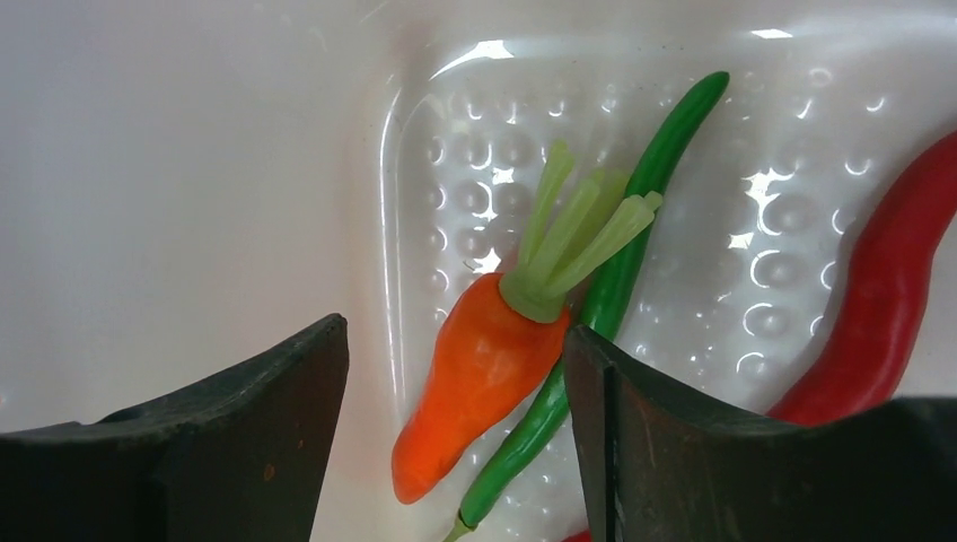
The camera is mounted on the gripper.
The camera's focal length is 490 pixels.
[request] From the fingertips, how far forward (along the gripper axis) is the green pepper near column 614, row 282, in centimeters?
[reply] 2.0
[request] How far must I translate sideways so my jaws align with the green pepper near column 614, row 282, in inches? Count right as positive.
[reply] +2.1
